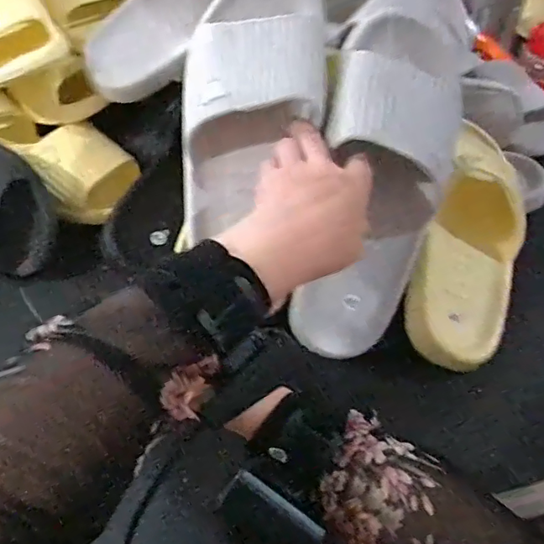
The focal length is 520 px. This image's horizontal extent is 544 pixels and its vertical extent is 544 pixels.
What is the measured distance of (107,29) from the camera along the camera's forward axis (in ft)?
1.778

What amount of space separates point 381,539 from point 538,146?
0.610 metres

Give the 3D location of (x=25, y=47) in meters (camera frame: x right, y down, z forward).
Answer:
(-0.238, -0.216, 0.502)

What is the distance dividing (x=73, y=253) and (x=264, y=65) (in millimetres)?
240

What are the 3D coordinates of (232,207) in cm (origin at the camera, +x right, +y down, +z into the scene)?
(-3.3, -5.4, 44.4)

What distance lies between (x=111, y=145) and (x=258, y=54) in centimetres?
20.8

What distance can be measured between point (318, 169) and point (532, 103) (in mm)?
483

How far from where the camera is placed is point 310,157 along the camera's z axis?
37.6cm

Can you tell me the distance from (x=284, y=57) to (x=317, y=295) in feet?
0.623

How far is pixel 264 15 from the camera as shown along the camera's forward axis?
0.438m

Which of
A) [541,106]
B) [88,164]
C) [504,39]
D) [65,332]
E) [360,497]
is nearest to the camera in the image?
[65,332]

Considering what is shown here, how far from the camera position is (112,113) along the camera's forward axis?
0.566 meters

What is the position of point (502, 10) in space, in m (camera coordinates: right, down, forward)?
(0.332, -0.377, 0.790)

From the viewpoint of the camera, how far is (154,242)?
0.500 metres

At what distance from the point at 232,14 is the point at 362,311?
274 mm

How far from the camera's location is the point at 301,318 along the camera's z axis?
0.434m

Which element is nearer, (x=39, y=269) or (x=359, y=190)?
(x=359, y=190)

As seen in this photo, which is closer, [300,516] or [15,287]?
[300,516]

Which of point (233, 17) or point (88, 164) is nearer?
point (233, 17)

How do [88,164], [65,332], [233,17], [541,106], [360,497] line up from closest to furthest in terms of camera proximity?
[65,332]
[360,497]
[233,17]
[88,164]
[541,106]

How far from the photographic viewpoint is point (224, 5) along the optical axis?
454 millimetres

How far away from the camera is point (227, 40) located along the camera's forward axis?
431 mm

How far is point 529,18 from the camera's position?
45.67 inches
